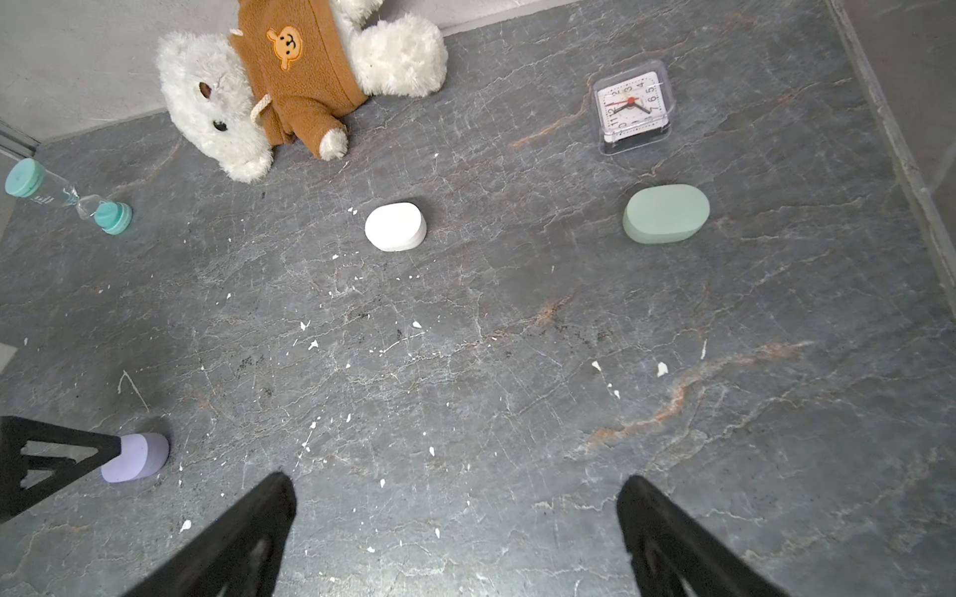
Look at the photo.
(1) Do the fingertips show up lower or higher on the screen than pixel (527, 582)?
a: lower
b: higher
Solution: b
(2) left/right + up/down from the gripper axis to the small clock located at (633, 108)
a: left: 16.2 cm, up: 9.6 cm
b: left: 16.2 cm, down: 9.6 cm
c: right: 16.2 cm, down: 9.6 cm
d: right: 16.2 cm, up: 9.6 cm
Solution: d
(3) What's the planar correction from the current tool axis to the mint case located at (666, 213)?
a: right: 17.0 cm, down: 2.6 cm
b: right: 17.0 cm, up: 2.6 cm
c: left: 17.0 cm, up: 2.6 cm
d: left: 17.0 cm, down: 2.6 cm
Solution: b
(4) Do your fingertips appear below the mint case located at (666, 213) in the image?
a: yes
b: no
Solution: a
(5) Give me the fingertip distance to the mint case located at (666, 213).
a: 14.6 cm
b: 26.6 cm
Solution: b
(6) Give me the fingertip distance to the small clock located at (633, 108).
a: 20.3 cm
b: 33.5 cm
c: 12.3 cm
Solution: b
